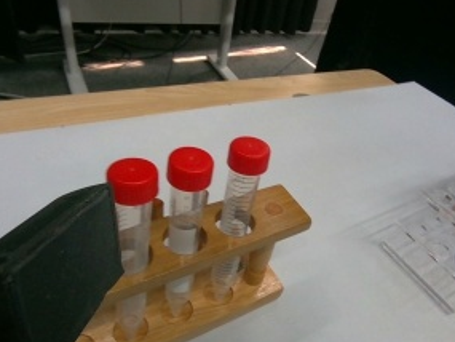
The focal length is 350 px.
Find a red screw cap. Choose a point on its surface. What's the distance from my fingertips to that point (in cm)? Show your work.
Where the fingertips would meet: at (285, 207), depth: about 11.4 cm
Red screw cap: at (249, 149), depth: about 17.0 cm
Ahead = object depth - fingertip depth = 17.0 - 11.4 = 5.6 cm
Right of the fingertips: about -1.2 cm
Down from the fingertips: about -2.5 cm
Straight-line distance = sqrt(ahead^2 + right^2 + down^2) = sqrt(5.6^2 + (-1.2)^2 + (-2.5)^2) = 6.2 cm
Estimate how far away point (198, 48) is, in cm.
207.7
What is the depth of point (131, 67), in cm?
175.0
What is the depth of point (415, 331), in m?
0.26
